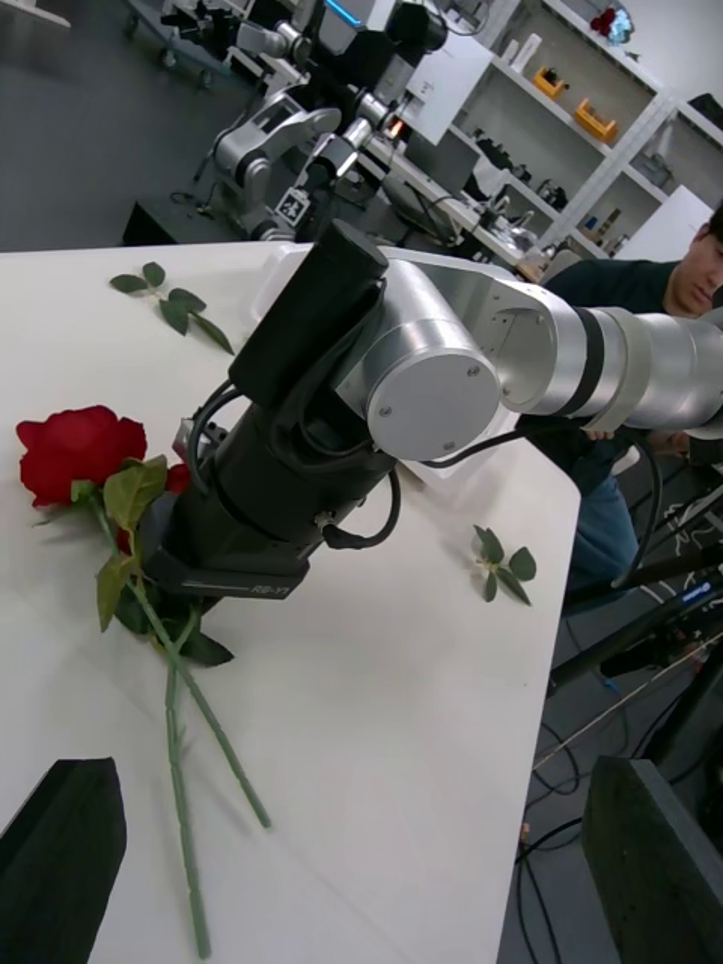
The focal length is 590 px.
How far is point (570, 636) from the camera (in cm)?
226.7
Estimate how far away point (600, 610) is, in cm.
253.4
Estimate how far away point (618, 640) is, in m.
1.229
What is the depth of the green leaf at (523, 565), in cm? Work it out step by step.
Physical size ≈ 3.9 cm
Endpoints: (515, 553), (532, 579)
Size in the image = √((532 - 515)² + (579 - 553)²) = 31 px
Distance from the camera = focal length × physical size / size in the image = 590 × 3.9 / 31 = 74.2 cm
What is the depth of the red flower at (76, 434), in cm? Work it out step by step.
Physical size ≈ 5.1 cm
Endpoints: (70, 409), (88, 479)
Size in the image = √((88 - 70)² + (479 - 409)²) = 72 px
Distance from the camera = focal length × physical size / size in the image = 590 × 5.1 / 72 = 41.8 cm
